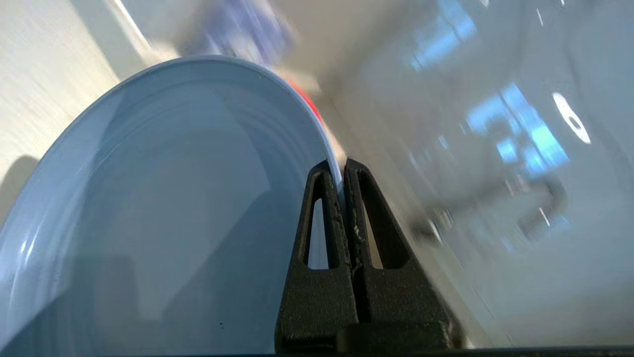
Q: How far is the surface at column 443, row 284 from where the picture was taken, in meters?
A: 0.836 meters
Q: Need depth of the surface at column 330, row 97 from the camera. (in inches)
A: 36.4 inches
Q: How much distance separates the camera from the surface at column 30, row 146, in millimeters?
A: 264 millimeters
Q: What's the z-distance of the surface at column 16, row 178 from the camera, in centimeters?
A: 24.4 centimeters
